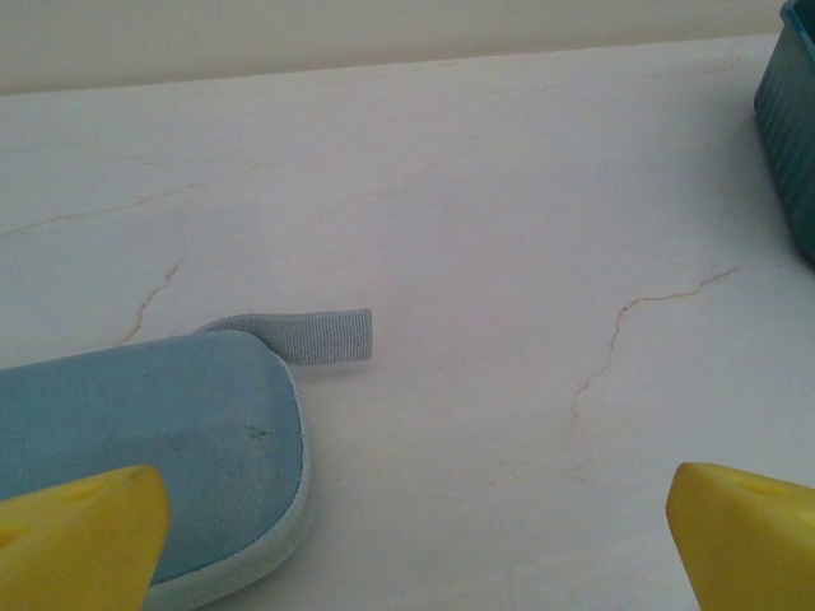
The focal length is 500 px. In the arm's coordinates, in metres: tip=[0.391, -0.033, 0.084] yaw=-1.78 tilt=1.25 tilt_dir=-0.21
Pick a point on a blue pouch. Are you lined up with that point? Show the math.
Blue pouch: at (201, 406)
Going straight down, the gripper lands at: (413, 601)
Error right in the picture ≈ -0.060 m
Error up in the picture ≈ 0.038 m
Picture right, in the arm's axes = (cos(yaw), sin(yaw)) = (cos(-1.78), sin(-1.78)) = (-0.208, -0.978)
Picture up, in the arm's axes = (-sin(yaw), cos(yaw)) = (0.978, -0.208)
Move = error right × picture right + error up × picture up = -0.060 × (-0.208, -0.978) + 0.038 × (0.978, -0.208) = (0.050, 0.051) m
New position = tip + move = (0.391, -0.033) + (0.050, 0.051) = (0.441, 0.018) m
Distance to move = √(0.050² + 0.051²) = 0.071 m
Lined up (within 0.02 m)? 0.071 ≥ 0.02, so no
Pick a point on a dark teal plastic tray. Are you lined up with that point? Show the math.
Dark teal plastic tray: at (785, 96)
Going straight down, the gripper lands at: (413, 601)
Error right in the picture ≈ 0.214 m
Error up in the picture ≈ 0.246 m
Picture right, in the arm's axes = (cos(yaw), sin(yaw)) = (cos(-1.78), sin(-1.78)) = (-0.208, -0.978)
Picture up, in the arm's axes = (-sin(yaw), cos(yaw)) = (0.978, -0.208)
Move = error right × picture right + error up × picture up = 0.214 × (-0.208, -0.978) + 0.246 × (0.978, -0.208) = (0.196, -0.260) m
New position = tip + move = (0.391, -0.033) + (0.196, -0.260) = (0.587, -0.293) m
Distance to move = √(0.196² + (-0.260)²) = 0.326 m
Lined up (within 0.02 m)? 0.326 ≥ 0.02, so no
